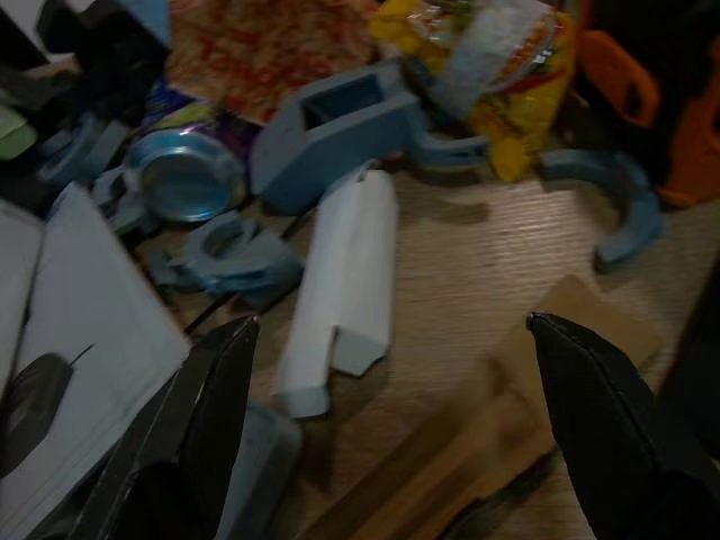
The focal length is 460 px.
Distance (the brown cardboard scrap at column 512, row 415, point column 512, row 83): 0.14 m
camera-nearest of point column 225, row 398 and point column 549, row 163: point column 225, row 398
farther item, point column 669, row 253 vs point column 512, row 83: point column 512, row 83
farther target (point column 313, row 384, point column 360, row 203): point column 360, row 203
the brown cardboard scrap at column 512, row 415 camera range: 0.14 m
